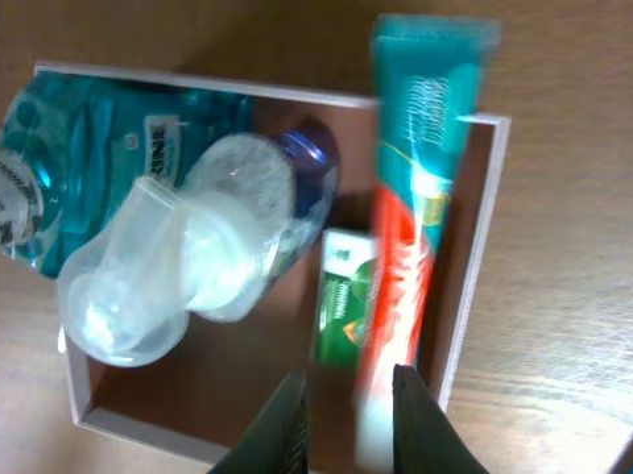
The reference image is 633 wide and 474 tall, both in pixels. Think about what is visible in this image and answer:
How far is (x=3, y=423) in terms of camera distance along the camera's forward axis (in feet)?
1.36

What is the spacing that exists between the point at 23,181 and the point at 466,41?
0.522 feet

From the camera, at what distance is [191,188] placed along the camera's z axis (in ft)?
0.53

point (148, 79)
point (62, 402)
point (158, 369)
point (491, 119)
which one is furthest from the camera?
point (62, 402)

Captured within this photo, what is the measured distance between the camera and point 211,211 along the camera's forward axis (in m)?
0.15

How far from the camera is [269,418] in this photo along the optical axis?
0.07m

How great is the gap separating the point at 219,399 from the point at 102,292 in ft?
0.62

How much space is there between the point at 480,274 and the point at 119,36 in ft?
0.88

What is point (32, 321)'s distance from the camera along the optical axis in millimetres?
366

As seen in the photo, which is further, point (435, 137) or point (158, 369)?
point (158, 369)

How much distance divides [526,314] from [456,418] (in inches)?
3.51

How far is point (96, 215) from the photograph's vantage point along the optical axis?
163 millimetres

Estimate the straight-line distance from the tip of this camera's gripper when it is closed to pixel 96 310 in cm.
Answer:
6.5

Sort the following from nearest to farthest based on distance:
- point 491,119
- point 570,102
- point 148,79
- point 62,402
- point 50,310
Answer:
point 491,119 < point 148,79 < point 570,102 < point 50,310 < point 62,402

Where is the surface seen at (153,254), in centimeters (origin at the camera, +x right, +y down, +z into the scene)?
(-4.0, 0.4, 10.7)

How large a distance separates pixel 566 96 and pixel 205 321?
0.27m

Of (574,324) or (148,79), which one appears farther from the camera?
(574,324)

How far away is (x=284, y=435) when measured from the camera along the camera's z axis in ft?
0.23

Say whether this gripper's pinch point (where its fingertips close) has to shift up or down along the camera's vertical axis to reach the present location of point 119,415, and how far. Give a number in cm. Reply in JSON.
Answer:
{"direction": "down", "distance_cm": 6.8}

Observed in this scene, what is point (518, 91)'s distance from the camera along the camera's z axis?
0.722ft

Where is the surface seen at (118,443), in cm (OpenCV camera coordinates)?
(-17.3, 18.1, 38.1)

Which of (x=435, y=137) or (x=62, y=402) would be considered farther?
(x=62, y=402)

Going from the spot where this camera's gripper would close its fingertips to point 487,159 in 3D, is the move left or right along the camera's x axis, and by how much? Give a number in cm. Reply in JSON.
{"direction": "right", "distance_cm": 5.8}

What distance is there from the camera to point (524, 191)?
0.23 meters

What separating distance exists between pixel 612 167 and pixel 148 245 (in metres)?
0.23

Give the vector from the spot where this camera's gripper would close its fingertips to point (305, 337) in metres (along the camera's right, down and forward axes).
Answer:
(-0.012, 0.035, 0.202)

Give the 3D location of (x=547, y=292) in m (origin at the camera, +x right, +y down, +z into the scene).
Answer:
(0.137, 0.033, 0.245)
